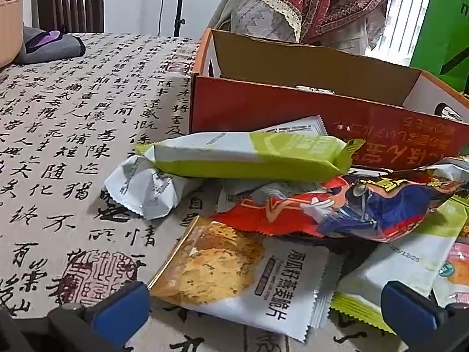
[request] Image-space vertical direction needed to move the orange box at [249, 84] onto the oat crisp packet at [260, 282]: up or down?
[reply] down
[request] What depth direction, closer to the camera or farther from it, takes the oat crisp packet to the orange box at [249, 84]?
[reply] farther
